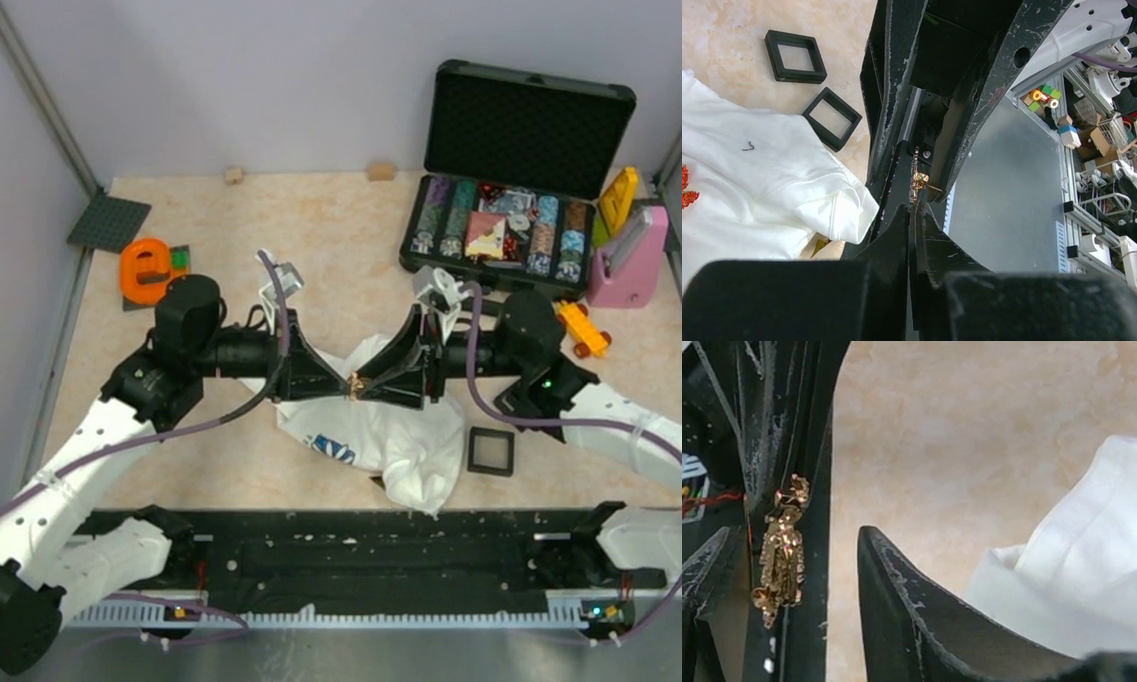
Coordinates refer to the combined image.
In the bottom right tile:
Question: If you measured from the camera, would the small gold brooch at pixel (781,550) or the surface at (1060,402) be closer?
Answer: small gold brooch at pixel (781,550)

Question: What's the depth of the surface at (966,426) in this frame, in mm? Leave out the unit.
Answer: 508

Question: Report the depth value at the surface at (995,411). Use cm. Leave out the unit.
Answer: 51.0

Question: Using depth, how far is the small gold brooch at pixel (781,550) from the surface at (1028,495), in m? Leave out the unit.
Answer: 0.340

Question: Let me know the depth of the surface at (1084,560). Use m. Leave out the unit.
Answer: 0.375

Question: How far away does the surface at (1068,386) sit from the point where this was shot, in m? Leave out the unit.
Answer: 0.508

